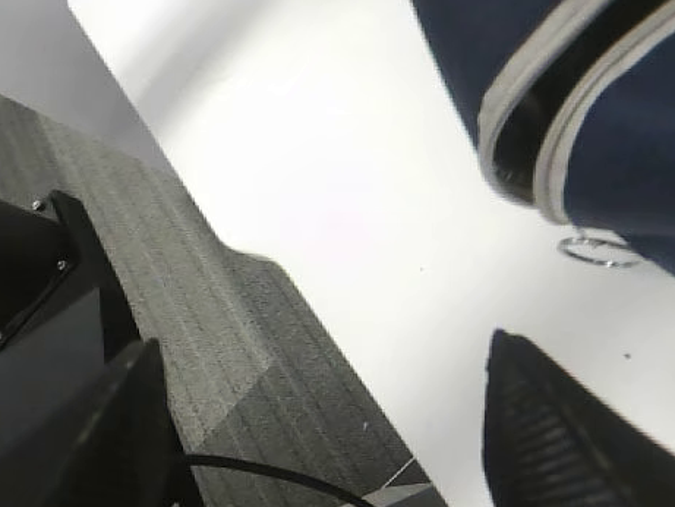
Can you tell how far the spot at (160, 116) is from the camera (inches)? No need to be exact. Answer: ~22 in.
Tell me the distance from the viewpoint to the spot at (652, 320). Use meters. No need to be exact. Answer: ~0.31 m.
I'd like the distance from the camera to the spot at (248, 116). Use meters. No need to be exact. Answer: ~0.51 m.
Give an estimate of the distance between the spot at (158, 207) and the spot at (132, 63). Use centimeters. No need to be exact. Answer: ~124 cm.
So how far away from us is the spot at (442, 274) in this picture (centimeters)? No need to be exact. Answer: ~38 cm.
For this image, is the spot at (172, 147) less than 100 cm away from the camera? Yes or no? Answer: Yes.
